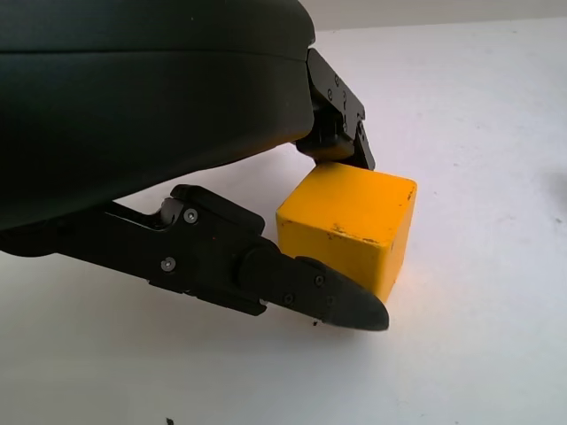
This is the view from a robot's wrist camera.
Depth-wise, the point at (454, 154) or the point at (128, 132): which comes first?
point at (128, 132)
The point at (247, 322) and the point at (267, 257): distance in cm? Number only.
8
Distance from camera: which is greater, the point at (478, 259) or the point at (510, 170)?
point at (510, 170)
